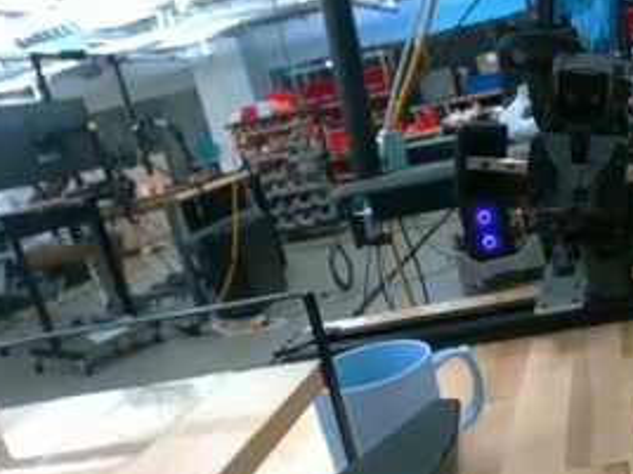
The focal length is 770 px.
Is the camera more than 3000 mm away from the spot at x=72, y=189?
Yes.
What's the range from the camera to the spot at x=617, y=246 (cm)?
Roughly 69.8 cm.
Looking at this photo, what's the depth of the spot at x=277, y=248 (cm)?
Roughly 471.5 cm.
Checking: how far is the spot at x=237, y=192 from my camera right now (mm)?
Roughly 4725 mm.
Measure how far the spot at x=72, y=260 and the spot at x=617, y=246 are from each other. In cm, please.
Roughly 445.8 cm.
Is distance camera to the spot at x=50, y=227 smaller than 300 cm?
No.
